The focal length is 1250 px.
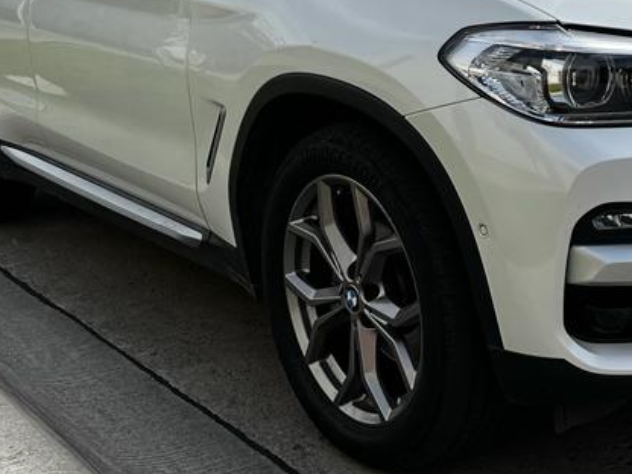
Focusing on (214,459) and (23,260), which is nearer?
(214,459)

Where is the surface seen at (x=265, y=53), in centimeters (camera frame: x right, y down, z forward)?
(-13, -45, 308)

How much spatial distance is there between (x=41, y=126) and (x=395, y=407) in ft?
7.00

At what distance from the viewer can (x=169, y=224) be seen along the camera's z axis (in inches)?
149

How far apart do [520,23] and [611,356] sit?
0.69m

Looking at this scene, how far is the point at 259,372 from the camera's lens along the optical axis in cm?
386

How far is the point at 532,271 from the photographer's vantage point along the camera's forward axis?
2.46 meters

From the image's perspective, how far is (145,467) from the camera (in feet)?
10.8

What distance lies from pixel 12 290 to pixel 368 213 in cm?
226

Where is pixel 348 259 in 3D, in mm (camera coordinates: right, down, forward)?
(80, 51, 3024)

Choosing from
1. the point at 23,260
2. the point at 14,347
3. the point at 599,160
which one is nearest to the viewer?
the point at 599,160

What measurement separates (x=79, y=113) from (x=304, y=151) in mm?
1429

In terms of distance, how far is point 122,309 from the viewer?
4.53 meters

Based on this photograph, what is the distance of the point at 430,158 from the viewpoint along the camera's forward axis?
2.60 metres

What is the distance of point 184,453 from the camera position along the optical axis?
133 inches

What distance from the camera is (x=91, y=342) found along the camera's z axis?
13.9ft

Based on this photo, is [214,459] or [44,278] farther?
[44,278]

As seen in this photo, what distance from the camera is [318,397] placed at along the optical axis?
3.23 meters

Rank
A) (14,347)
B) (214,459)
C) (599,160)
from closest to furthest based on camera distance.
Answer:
1. (599,160)
2. (214,459)
3. (14,347)

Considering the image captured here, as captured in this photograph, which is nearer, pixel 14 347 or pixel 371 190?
pixel 371 190

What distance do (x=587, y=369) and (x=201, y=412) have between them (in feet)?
4.70

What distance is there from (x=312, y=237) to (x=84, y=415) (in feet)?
3.15

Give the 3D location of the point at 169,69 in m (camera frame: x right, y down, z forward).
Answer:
(-0.41, -0.47, 3.54)
